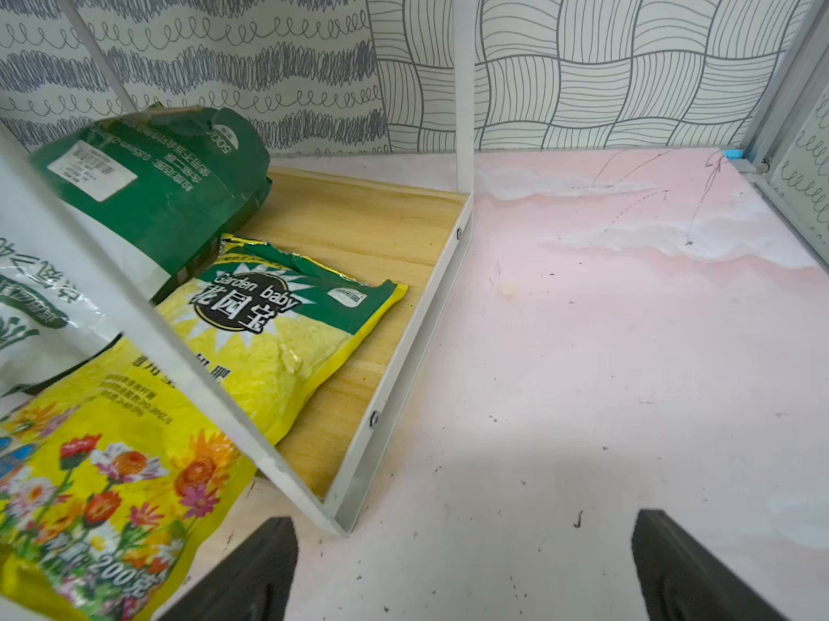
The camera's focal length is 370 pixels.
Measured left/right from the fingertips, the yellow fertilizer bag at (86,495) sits 110 mm to the left.
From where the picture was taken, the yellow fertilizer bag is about 107 mm away.
